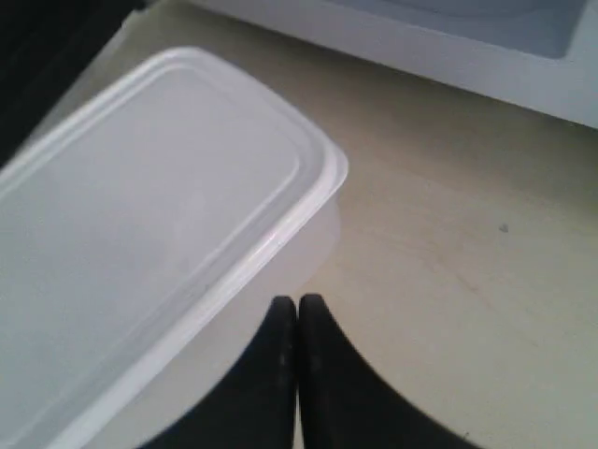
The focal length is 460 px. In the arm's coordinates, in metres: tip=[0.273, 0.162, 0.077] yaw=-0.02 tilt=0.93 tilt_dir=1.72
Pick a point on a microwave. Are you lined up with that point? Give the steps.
Microwave: at (526, 53)
Spot straight below the gripper: (338, 391)
Offset right in the picture ≈ 0.095 m
Offset up in the picture ≈ 0.132 m
Picture right, in the arm's axes = (cos(yaw), sin(yaw)) = (cos(-0.02), sin(-0.02)) = (1.000, -0.020)
Picture up, in the arm's axes = (-sin(yaw), cos(yaw)) = (0.020, 1.000)
Move = offset right × picture right + offset up × picture up = 0.095 × (1.000, -0.020) + 0.132 × (0.020, 1.000) = (0.098, 0.130) m
Target = tip + move = (0.273, 0.162) + (0.098, 0.130) = (0.371, 0.292) m
Length of the move = √(0.098² + 0.130²) = 0.163 m
Lined up (within 0.02 m)? 0.163 ≥ 0.02, so no
